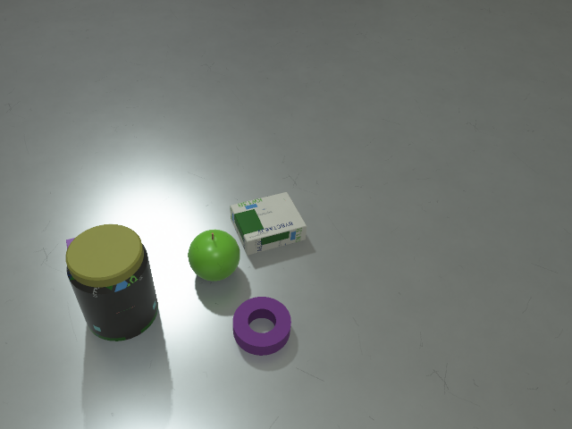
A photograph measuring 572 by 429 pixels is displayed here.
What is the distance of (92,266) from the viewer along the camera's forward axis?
1.679 feet

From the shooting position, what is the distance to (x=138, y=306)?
554 mm

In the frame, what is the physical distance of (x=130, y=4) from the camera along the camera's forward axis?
3.844ft

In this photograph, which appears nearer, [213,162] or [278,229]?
[278,229]

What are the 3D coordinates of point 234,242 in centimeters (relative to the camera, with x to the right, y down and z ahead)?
(-6.2, 3.4, 63.1)

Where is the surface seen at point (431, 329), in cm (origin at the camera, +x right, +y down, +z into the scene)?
(17.2, 13.6, 61.5)

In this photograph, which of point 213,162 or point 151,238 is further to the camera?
point 213,162

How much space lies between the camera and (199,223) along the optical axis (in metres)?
0.715

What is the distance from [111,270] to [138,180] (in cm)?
28.4

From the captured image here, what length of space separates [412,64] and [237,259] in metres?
0.634

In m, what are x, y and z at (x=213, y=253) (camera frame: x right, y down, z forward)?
(-0.085, 0.045, 0.609)

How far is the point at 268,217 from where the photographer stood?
691 mm

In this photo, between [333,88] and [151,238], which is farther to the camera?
[333,88]

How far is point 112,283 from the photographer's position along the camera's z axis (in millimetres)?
511

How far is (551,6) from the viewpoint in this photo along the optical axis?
4.214 ft

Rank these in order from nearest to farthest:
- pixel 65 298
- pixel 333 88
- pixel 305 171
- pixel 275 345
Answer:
pixel 275 345
pixel 65 298
pixel 305 171
pixel 333 88

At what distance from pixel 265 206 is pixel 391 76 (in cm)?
46.3

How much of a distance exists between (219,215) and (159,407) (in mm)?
278

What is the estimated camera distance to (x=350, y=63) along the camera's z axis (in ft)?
3.409

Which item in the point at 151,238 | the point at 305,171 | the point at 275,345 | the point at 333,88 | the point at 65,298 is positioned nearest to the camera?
the point at 275,345

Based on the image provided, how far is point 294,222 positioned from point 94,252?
10.31 inches

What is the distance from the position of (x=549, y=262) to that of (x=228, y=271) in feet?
1.406

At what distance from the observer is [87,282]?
507mm
